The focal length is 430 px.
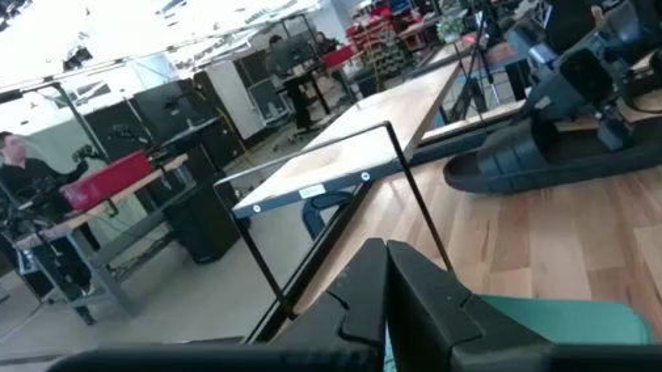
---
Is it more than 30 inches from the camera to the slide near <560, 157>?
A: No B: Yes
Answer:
A: No
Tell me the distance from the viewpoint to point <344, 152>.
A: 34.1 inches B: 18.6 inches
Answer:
B: 18.6 inches
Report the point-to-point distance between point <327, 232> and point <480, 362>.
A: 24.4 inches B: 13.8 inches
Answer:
A: 24.4 inches
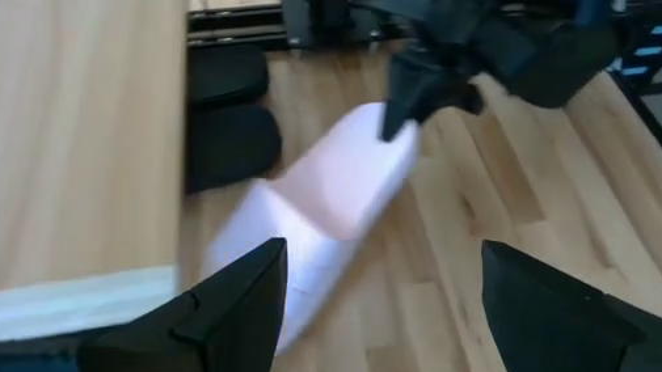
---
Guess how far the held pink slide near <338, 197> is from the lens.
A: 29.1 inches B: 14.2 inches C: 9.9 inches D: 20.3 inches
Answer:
B: 14.2 inches
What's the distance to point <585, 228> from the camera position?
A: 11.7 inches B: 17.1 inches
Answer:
B: 17.1 inches
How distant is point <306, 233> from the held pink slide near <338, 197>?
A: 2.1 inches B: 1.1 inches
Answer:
A: 2.1 inches
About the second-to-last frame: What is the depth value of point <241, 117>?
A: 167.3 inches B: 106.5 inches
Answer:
A: 167.3 inches
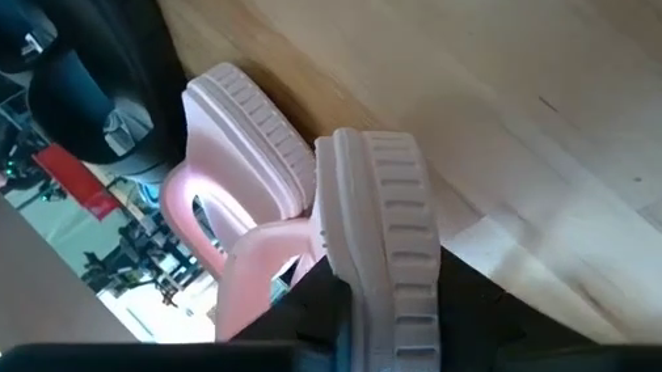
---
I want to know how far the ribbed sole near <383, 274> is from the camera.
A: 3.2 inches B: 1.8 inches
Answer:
A: 3.2 inches
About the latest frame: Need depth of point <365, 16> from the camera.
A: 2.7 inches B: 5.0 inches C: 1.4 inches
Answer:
B: 5.0 inches
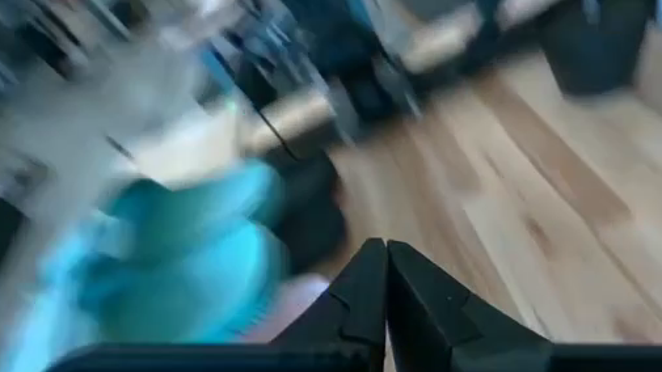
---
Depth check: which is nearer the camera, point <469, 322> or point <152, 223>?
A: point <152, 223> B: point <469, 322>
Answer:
B: point <469, 322>
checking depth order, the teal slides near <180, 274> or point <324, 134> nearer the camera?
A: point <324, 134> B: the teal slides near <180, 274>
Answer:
B: the teal slides near <180, 274>
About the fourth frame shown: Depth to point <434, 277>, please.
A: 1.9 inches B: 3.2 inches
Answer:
B: 3.2 inches
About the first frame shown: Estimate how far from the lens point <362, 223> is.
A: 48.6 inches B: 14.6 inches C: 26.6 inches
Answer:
C: 26.6 inches
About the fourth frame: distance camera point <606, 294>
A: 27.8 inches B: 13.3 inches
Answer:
B: 13.3 inches
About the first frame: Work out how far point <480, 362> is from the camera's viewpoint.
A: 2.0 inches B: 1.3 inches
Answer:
A: 2.0 inches
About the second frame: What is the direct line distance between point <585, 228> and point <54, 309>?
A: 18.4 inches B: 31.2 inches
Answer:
A: 18.4 inches
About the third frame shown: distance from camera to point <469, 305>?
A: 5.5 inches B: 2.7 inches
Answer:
B: 2.7 inches
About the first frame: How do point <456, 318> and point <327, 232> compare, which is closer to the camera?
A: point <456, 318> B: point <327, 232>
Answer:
A: point <456, 318>
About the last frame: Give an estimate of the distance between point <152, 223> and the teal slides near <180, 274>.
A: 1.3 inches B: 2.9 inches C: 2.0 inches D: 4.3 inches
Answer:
B: 2.9 inches
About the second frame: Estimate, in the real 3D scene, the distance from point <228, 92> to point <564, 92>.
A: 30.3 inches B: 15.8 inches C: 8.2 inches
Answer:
B: 15.8 inches
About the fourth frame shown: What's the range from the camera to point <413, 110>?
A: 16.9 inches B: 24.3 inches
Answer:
B: 24.3 inches
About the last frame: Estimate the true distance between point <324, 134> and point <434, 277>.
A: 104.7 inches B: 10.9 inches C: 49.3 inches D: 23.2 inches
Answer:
D: 23.2 inches
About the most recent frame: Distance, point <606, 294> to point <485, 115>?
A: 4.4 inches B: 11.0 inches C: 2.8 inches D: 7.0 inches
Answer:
B: 11.0 inches
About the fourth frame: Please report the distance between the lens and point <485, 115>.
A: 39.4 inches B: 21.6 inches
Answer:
B: 21.6 inches
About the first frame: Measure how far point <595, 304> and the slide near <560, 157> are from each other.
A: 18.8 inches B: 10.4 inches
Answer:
B: 10.4 inches
